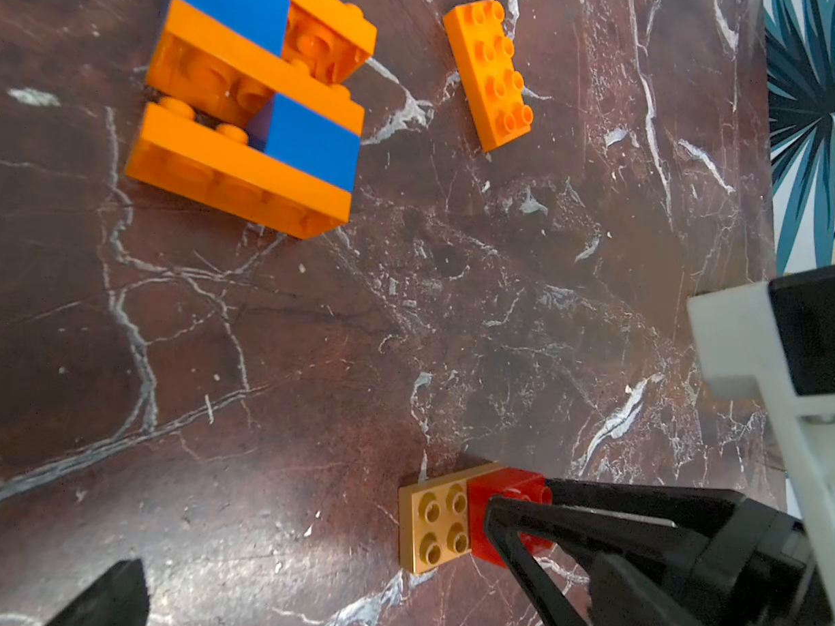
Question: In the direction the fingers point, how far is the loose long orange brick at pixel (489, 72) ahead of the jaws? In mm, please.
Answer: Approximately 194 mm.

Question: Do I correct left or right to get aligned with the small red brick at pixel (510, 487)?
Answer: Right.

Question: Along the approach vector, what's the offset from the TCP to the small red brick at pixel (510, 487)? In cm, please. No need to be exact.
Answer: Approximately 9 cm.

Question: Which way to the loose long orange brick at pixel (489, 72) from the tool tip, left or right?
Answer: Right.

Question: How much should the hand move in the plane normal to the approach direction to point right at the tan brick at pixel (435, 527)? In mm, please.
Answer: Right by 30 mm and down by 77 mm.

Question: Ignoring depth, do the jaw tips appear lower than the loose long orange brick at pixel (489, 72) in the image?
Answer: Yes.

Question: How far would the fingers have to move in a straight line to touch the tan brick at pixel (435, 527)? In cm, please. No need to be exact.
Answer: Approximately 11 cm.

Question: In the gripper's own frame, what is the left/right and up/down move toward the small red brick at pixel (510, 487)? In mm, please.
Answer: Right by 64 mm and down by 66 mm.

